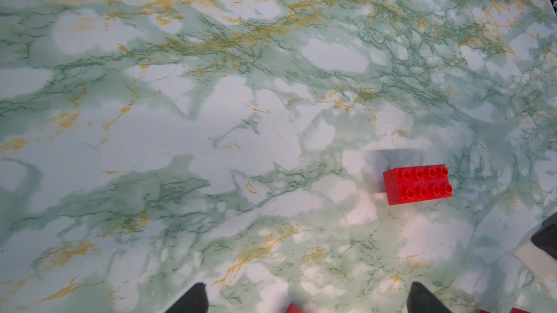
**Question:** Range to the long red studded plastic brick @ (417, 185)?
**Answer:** About 22.0 centimetres.

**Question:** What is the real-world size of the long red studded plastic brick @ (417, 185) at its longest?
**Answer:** About 6.5 centimetres.

